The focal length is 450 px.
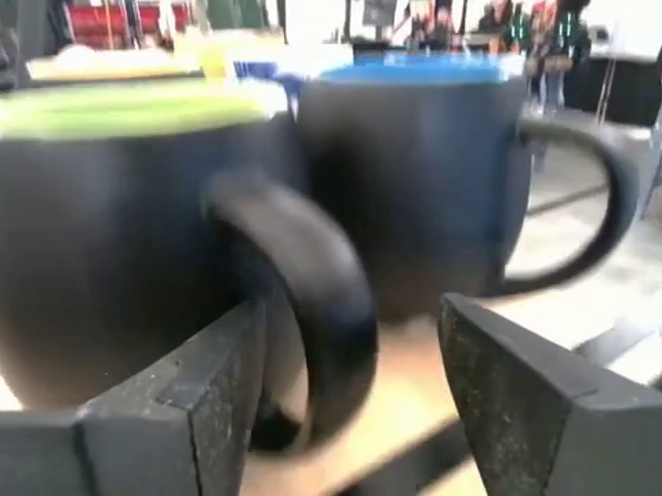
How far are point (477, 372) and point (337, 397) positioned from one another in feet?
0.091

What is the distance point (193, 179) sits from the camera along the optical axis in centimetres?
9.0

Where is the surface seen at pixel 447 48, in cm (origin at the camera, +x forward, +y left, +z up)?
(362.2, -92.9, 159.7)

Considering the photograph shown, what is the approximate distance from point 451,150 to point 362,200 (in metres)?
0.035

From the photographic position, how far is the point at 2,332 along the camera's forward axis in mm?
98

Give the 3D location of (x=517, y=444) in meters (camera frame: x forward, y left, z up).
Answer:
(0.075, -0.031, -0.032)

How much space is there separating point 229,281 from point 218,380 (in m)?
0.035

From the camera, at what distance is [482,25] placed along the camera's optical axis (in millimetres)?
3518

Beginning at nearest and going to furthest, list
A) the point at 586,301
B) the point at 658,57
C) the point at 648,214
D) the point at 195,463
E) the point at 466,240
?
the point at 195,463, the point at 466,240, the point at 586,301, the point at 648,214, the point at 658,57

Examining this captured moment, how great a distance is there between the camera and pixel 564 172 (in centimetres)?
370.4

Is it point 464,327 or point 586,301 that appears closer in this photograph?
point 464,327

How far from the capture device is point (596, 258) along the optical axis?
0.164m

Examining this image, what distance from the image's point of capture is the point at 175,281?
93 mm

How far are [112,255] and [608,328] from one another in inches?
7.74

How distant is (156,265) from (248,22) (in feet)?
1.761

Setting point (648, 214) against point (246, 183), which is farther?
point (648, 214)

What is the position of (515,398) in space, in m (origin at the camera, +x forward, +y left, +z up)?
(0.075, -0.030, -0.025)

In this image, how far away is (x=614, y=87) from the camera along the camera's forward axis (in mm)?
4195

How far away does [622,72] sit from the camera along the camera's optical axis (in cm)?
412.7

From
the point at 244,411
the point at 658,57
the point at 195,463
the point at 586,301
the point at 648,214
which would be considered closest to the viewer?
the point at 195,463

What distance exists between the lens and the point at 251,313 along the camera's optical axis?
0.093 metres
